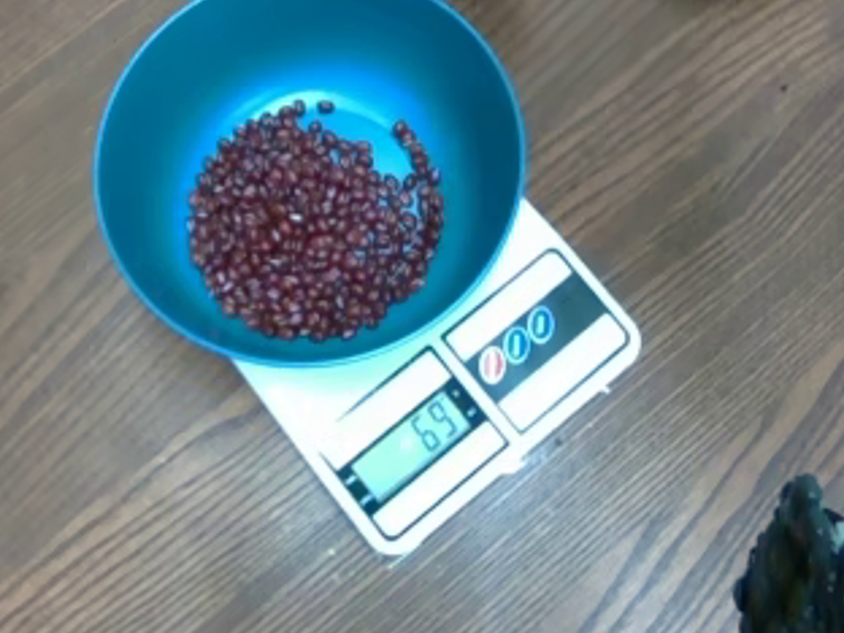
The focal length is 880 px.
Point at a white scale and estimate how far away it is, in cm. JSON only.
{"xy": [415, 420], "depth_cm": 38.6}
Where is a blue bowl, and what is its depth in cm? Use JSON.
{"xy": [312, 33], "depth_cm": 39.5}
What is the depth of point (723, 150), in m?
0.437
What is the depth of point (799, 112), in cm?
44.1
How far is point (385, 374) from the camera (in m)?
0.391
